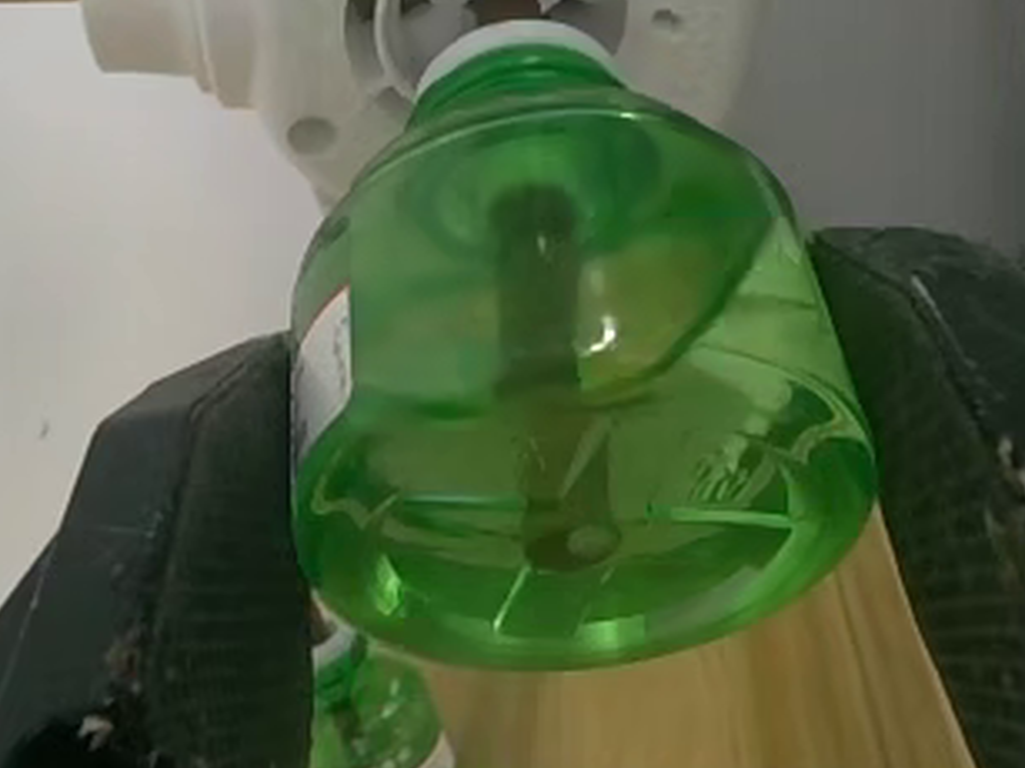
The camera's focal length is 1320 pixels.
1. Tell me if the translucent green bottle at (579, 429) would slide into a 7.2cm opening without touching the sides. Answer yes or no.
yes
